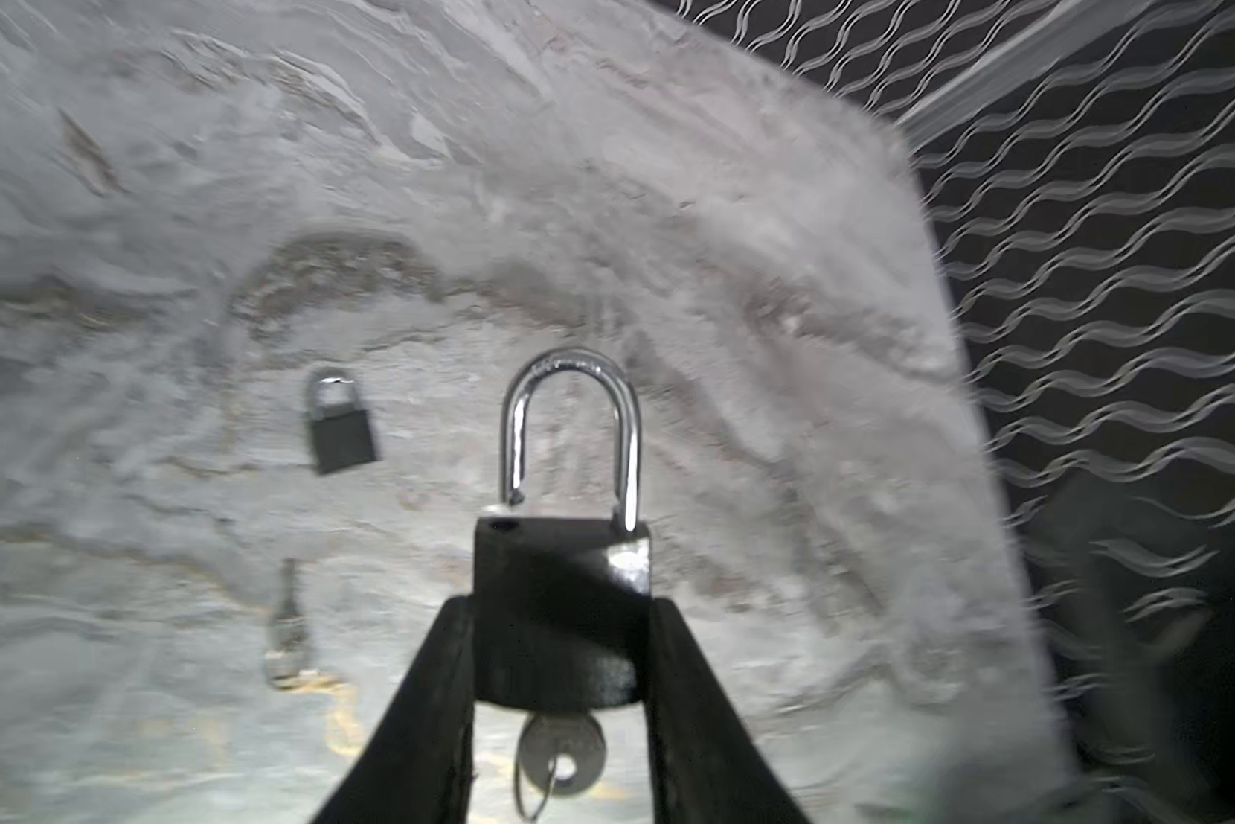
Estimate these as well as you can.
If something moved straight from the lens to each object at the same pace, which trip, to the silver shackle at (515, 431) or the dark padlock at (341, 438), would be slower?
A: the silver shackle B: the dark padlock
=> B
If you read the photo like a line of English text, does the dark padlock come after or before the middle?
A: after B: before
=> B
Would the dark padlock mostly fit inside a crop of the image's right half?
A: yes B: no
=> B
